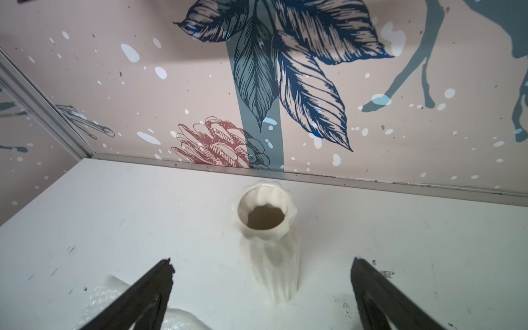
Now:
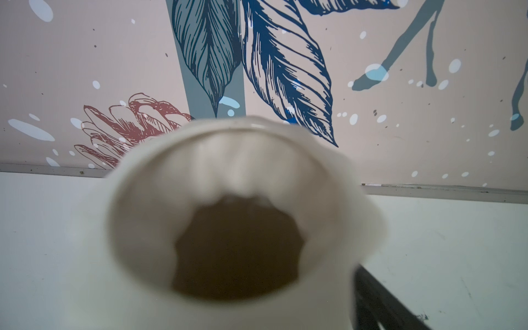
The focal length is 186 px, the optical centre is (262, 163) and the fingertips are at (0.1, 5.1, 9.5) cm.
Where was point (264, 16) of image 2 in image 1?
[293, 68]
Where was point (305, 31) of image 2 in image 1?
[323, 75]
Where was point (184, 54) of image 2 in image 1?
[240, 92]
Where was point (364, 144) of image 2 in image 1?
[376, 150]
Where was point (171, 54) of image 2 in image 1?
[232, 92]
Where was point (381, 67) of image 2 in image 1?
[384, 96]
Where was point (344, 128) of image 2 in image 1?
[357, 138]
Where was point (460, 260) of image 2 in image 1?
[436, 243]
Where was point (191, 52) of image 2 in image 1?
[245, 91]
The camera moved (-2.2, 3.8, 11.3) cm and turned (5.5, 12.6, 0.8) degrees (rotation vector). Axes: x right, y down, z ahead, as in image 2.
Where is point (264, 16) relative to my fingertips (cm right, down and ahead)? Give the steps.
Same point in image 1: (293, 68)
Lens distortion: small
With the camera's turn undone = (293, 68) rotated by (-5.5, -12.6, -0.8) degrees = (250, 90)
Disparity in y = 90 - 16 = 74 px
Pixels from centre = 90 - 163 = -73 px
Depth = (focal length * move down - pixels from centre * move ahead) / disparity = (186 * 3.8 - (-73) * 11.3) / 74 = (706.8 - (-824.9)) / 74 = 1531.7 / 74 = 20.7 cm
Right of the camera ~ 0.2 cm
Down from the camera ~ -15.3 cm
From the fingertips = (right, down, depth) - fingertips = (0.2, -15.3, 20.7) - (0.1, 5.1, 9.5) = (0.1, -20.4, 11.2) cm
Is that point where the fingertips would close? no
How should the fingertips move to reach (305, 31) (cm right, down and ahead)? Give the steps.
Same point in image 1: (323, 75)
Lens distortion: small
With the camera's turn undone = (323, 75) rotated by (-5.5, -12.6, -0.8) degrees = (278, 99)
Disparity in y = 99 - 31 = 68 px
Pixels from centre = 99 - 163 = -64 px
Depth = (focal length * move down - pixels from centre * move ahead) / disparity = (186 * 3.8 - (-64) * 11.3) / 68 = (706.8 - (-723.2)) / 68 = 1430 / 68 = 21.0 cm
Right of the camera ~ 4.9 cm
Down from the camera ~ -13.9 cm
From the fingertips = (right, down, depth) - fingertips = (4.9, -13.9, 21.0) - (0.1, 5.1, 9.5) = (4.8, -19.0, 11.5) cm
Is that point where the fingertips would close? no
